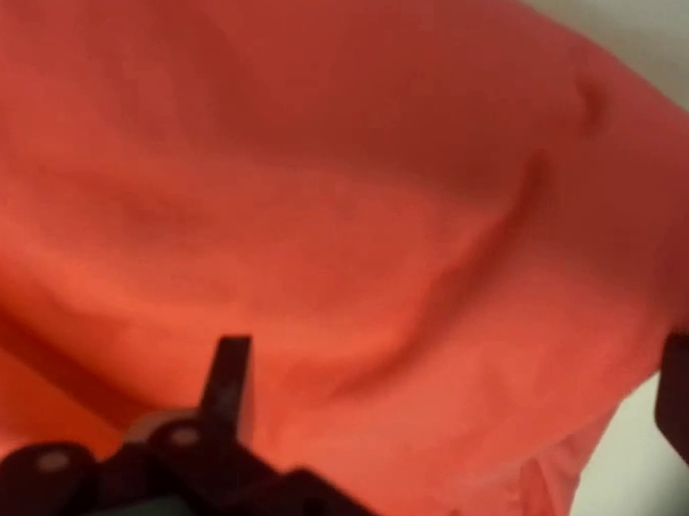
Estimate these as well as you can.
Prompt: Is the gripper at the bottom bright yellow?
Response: No, the gripper is black.

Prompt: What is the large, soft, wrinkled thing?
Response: A piece of cloth

Prompt: What is the depth value of the surface at (310, 441)? I need it in centimeters. No need to be exact.
Response: 21 cm

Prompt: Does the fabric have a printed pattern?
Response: No, it looks plain, with only folds and shadows on it.

Prompt: Along the viewing direction, how far away is the surface at (308, 449)? I need it in centimeters. No need to be exact.
Response: 21 cm

Prompt: Guess how far the shirt at pixel (108, 125) is from the lens. I need it in centimeters. No need to be exact.
Response: 16 cm

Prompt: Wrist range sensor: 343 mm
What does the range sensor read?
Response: 343 mm

